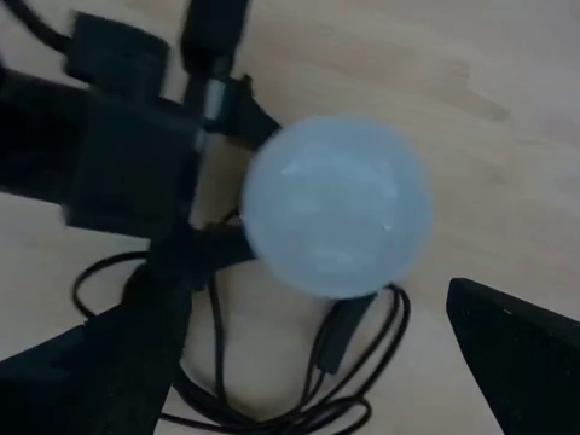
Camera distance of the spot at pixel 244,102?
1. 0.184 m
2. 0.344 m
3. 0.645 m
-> 1
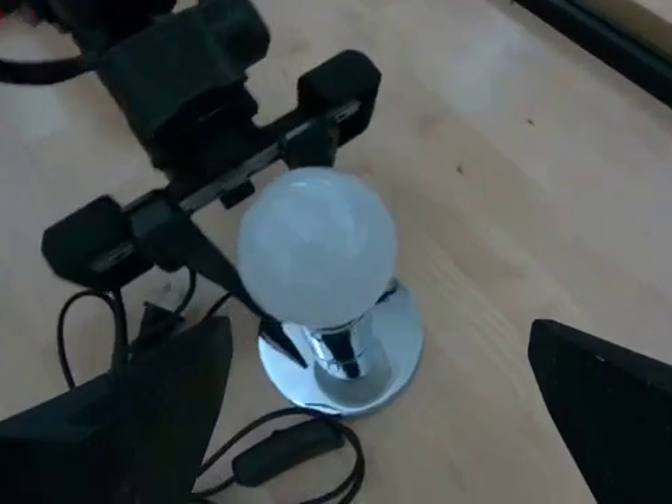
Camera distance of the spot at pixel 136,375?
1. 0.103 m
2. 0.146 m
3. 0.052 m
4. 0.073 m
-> 4
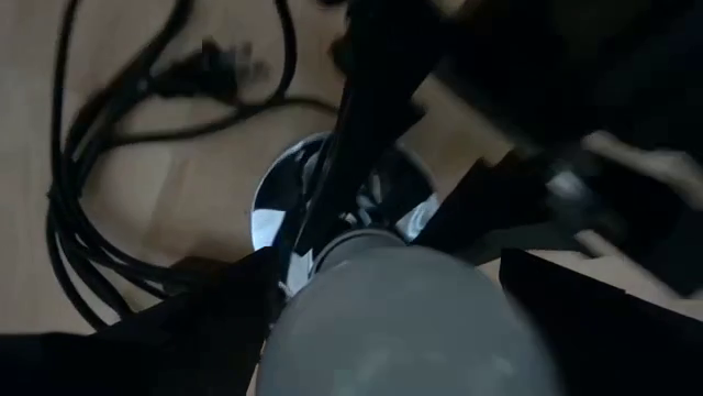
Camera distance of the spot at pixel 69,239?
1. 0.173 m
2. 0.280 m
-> 1
